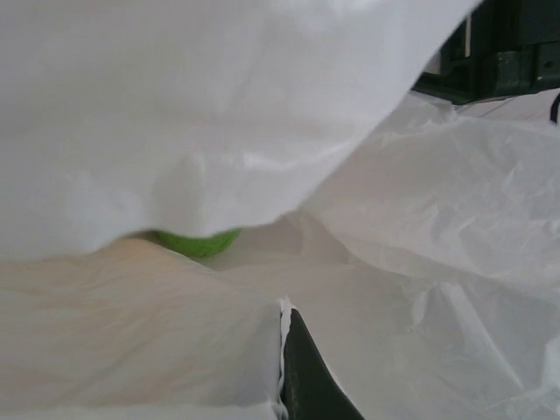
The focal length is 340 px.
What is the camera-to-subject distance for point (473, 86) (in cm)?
18.7
